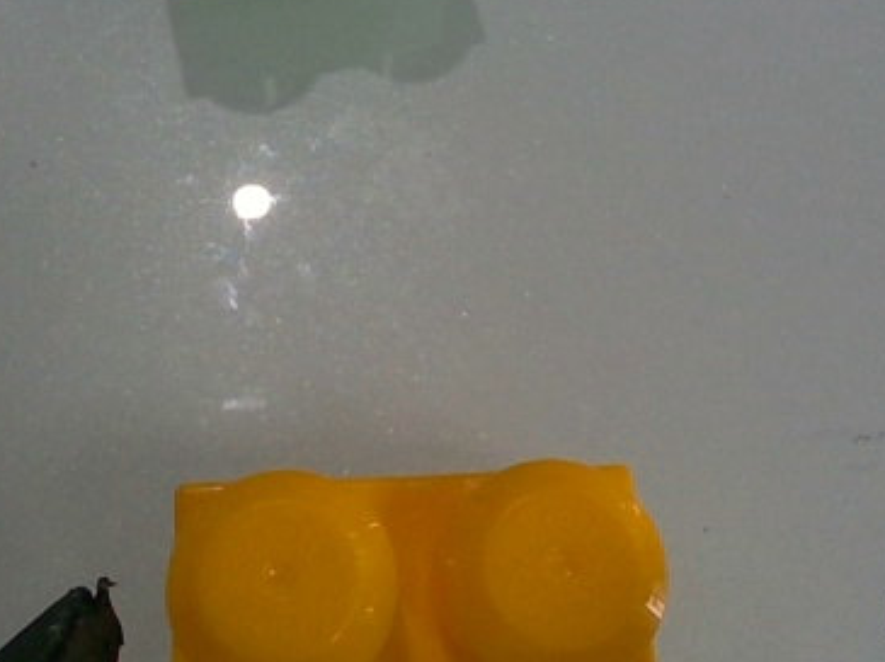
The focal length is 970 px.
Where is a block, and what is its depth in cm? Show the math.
Pixel: (503, 590)
Opposite edges: (169, 600), (665, 582)
Size in pixels = sqrt((665 - 169)^2 + (600 - 582)^2) = 496 px
Physical size: about 5.8 cm
Depth = focal length * physical size / size in pixels = 970 * 5.8 / 496 = 11.3 cm
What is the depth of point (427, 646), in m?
0.122
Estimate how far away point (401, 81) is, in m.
0.208
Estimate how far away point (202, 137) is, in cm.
20.1
